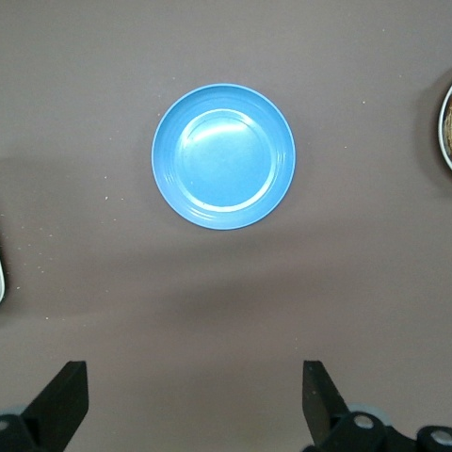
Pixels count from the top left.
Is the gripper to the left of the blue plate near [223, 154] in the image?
Yep

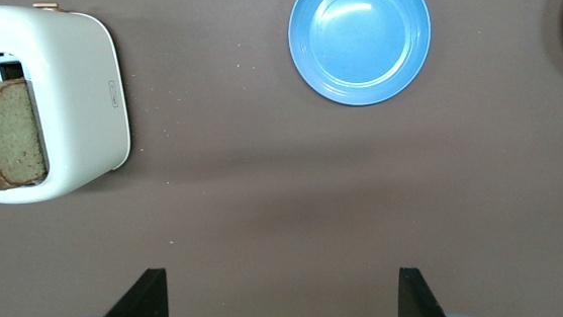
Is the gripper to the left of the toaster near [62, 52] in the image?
Nope

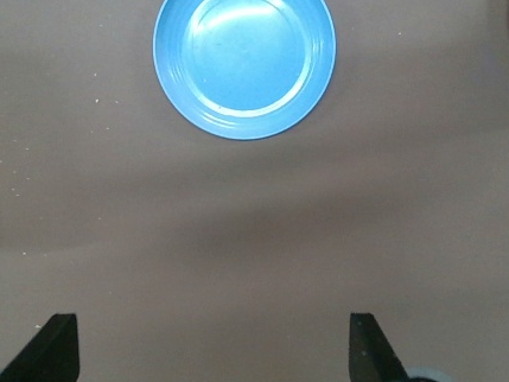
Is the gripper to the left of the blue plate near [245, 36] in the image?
Yep

